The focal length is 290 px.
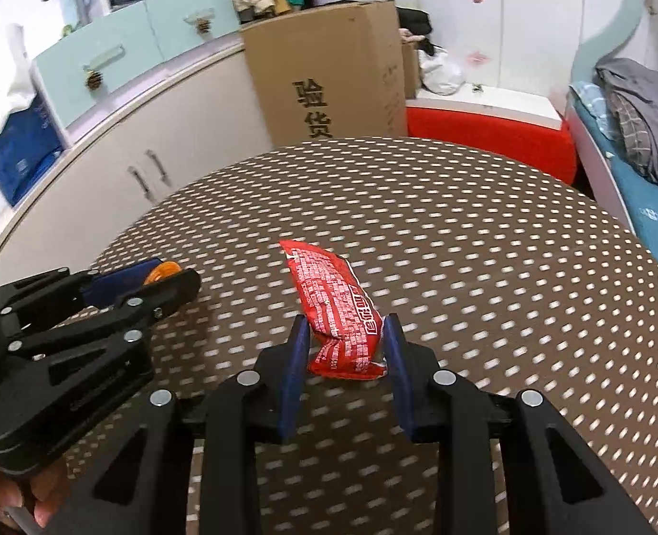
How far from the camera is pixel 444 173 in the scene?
212mm

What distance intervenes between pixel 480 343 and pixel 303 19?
0.896 m

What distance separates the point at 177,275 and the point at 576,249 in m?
0.239

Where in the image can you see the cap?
(164, 273)

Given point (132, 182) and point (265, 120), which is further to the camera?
point (265, 120)

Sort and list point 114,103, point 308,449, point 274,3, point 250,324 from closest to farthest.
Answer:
point 308,449
point 250,324
point 114,103
point 274,3

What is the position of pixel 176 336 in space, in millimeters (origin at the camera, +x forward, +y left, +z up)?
(166, 97, -45)

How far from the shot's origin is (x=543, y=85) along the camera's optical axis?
91.3cm

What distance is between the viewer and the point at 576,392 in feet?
0.315

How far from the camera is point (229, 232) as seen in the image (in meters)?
0.218

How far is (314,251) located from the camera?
132 millimetres

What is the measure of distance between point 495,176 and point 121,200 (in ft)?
2.599

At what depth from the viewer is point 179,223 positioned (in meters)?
0.243

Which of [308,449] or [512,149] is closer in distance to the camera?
[308,449]

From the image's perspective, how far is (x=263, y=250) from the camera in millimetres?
198

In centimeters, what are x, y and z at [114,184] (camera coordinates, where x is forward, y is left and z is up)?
(57.7, 54.6, 19.7)

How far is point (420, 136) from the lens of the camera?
109.5 cm

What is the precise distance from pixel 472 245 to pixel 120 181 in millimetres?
779

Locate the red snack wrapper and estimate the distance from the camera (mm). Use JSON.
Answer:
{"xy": [338, 311], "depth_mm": 116}
